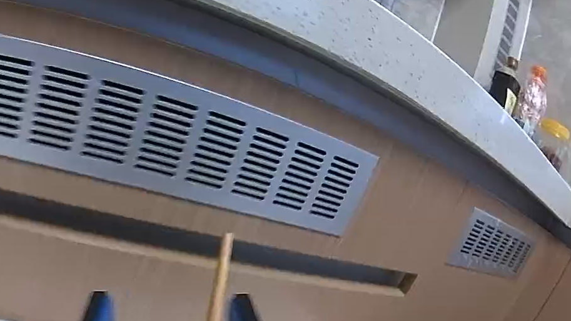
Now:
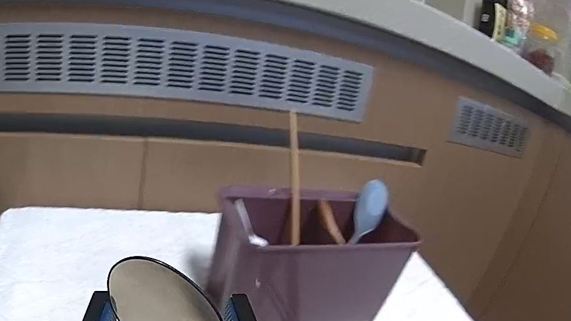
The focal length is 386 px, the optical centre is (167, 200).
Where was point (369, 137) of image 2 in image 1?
[347, 258]
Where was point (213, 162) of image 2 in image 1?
[97, 270]
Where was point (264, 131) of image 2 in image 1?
[186, 234]
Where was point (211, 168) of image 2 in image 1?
[93, 277]
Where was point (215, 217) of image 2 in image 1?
out of view
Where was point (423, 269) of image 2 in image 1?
out of view
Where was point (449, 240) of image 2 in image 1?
out of view
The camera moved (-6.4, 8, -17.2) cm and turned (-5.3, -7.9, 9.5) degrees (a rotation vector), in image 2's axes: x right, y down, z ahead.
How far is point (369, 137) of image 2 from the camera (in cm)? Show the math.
In image 1: (347, 258)
Lens distortion: too large to triangulate
Depth by eye: about 48.3 cm
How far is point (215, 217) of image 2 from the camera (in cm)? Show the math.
In image 1: out of view, so can't triangulate
Depth by eye: about 49.1 cm
